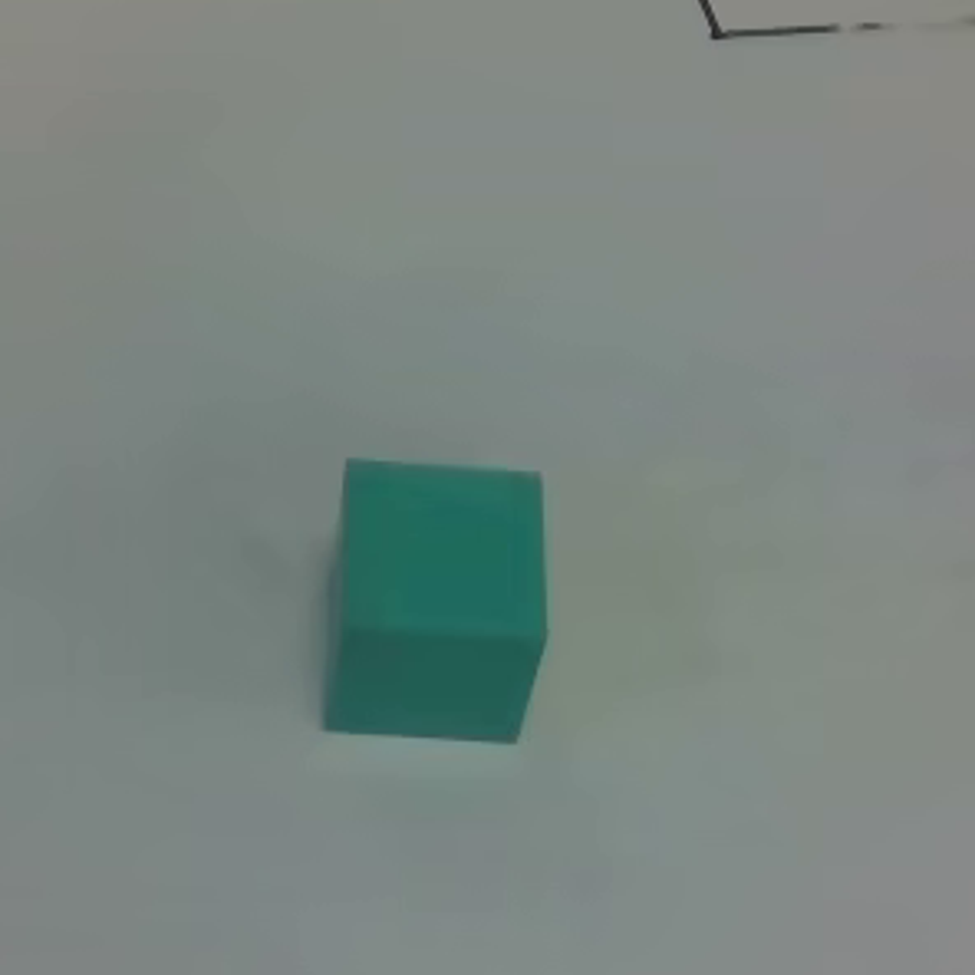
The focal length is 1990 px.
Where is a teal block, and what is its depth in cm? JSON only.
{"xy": [443, 551], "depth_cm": 37.8}
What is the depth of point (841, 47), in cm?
54.4
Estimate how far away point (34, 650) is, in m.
0.403
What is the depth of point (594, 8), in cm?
54.2
